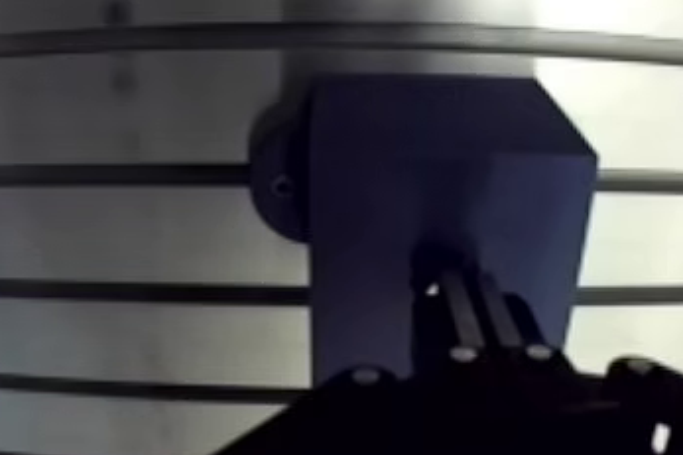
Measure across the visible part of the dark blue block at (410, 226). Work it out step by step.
True span ≈ 7.3 cm
Edges: (310, 229), (585, 222)
Span in pixels = √((585 - 310)² + (229 - 222)²) = 275 px
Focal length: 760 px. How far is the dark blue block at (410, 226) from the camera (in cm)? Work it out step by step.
Depth = focal length × true span / span in pixels = 760 × 7.3 / 275 = 20.2 cm
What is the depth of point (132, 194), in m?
0.269
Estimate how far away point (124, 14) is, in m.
0.237
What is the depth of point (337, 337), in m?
0.207
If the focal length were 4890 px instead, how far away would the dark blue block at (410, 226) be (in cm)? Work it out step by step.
Depth = focal length × true span / span in pixels = 4890 × 7.3 / 275 = 129.8 cm
